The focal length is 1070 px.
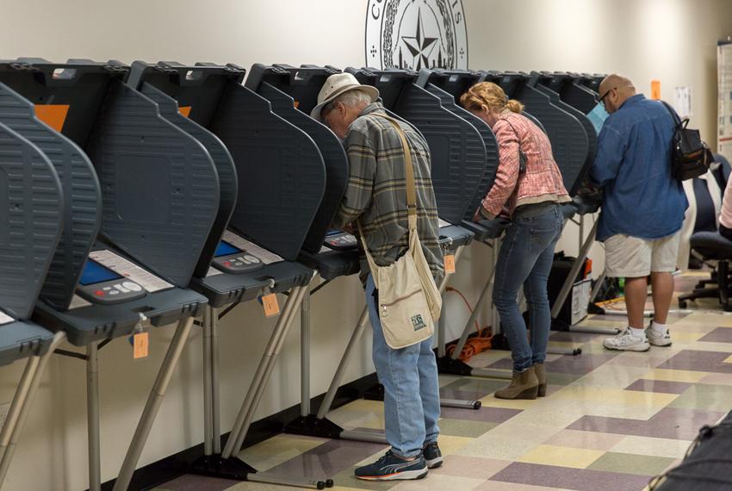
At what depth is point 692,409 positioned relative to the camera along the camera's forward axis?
454 cm

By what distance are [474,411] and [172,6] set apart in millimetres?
2107

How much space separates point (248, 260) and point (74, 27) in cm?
94

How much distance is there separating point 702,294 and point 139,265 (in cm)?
503

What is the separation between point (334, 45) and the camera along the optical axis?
4762 mm

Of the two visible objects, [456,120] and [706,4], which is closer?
[456,120]

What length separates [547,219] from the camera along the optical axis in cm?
452

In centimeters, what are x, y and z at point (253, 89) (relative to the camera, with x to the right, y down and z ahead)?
(-38, -54, 365)

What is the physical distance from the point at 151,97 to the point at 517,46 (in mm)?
3817

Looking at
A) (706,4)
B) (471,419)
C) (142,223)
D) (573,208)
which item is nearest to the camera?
(142,223)

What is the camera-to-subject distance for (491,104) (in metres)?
4.62

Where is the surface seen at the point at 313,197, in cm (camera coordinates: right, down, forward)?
(-17, -15, 345)

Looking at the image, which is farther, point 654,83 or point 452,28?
point 654,83

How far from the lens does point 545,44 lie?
696 centimetres

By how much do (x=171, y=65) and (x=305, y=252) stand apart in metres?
0.80

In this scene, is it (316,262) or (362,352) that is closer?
(316,262)

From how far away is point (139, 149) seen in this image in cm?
306

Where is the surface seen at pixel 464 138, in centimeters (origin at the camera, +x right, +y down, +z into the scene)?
(41, -45, 446)

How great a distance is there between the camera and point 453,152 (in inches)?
178

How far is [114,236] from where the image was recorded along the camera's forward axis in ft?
10.2

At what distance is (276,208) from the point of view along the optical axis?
11.6 feet

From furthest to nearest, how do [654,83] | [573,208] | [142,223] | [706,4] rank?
[706,4] > [654,83] > [573,208] > [142,223]

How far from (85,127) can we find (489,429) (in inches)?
82.6
